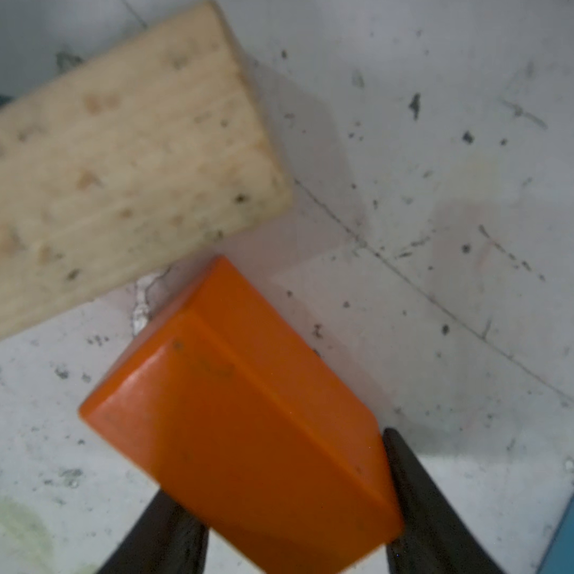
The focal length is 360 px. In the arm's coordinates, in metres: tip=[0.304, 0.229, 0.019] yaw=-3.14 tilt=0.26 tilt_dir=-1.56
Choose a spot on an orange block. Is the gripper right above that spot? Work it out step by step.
Orange block: at (223, 406)
Spot straight below the gripper: (294, 453)
Offset right in the picture ≈ -0.013 m
Offset up in the picture ≈ 0.030 m
Picture right, in the arm's axes = (cos(yaw), sin(yaw)) = (cos(-3.14), sin(-3.14)) = (-1.000, -0.002)
Picture up, in the arm's axes = (-sin(yaw), cos(yaw)) = (0.002, -1.000)
Move = offset right × picture right + offset up × picture up = -0.013 × (-1.000, -0.002) + 0.030 × (0.002, -1.000) = (0.013, -0.030) m
Target = tip + move = (0.304, 0.229) + (0.013, -0.030) = (0.317, 0.199) m
Length of the move = √(0.013² + (-0.030)²) = 0.033 m
Lined up (within 0.02 m)? 0.033 ≥ 0.02, so no
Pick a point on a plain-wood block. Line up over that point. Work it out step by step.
Plain-wood block: at (120, 168)
Spot straight below the gripper: (294, 453)
Offset right in the picture ≈ -0.026 m
Offset up in the picture ≈ 0.068 m
Picture right, in the arm's axes = (cos(yaw), sin(yaw)) = (cos(-3.14), sin(-3.14)) = (-1.000, -0.002)
Picture up, in the arm's axes = (-sin(yaw), cos(yaw)) = (0.002, -1.000)
Move = offset right × picture right + offset up × picture up = -0.026 × (-1.000, -0.002) + 0.068 × (0.002, -1.000) = (0.026, -0.068) m
Target = tip + move = (0.304, 0.229) + (0.026, -0.068) = (0.330, 0.161) m
Length of the move = √(0.026² + (-0.068)²) = 0.073 m
Lined up before moving (within 0.02 m)? 0.073 ≥ 0.02, so no
